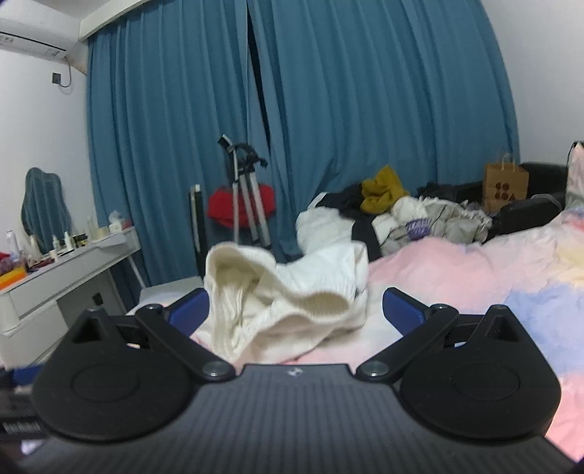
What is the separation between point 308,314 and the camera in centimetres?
41.5

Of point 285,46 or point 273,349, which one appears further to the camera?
point 285,46

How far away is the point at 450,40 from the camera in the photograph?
129.9 centimetres

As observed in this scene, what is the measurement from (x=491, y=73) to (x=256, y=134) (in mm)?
1727

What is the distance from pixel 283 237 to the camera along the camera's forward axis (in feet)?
5.582

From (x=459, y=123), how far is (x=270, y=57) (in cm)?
129.5

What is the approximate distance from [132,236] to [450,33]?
2.603 meters

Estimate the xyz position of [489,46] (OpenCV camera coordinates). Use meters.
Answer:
(1.380, -1.311, 1.256)

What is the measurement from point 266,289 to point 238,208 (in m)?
1.066

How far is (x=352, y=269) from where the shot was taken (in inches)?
18.00

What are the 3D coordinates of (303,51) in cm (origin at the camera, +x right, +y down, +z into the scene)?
(3.5, -109.9, 143.7)

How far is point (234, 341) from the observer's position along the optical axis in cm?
42.0

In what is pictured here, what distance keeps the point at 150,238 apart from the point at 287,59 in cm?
152.6

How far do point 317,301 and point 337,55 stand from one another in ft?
5.173

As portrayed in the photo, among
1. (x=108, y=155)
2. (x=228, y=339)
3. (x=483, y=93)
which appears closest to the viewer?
(x=228, y=339)

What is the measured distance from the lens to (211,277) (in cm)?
43.4

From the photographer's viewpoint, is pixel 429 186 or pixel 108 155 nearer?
pixel 429 186

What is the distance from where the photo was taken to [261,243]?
149.8 cm

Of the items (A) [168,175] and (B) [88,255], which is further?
(A) [168,175]

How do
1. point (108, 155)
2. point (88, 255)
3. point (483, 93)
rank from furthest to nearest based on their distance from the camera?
1. point (108, 155)
2. point (483, 93)
3. point (88, 255)

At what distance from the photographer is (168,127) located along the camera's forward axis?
1.584 m

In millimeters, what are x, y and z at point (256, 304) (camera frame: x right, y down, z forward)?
(-80, 146, 503)

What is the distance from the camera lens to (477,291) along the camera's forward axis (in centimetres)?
47.7
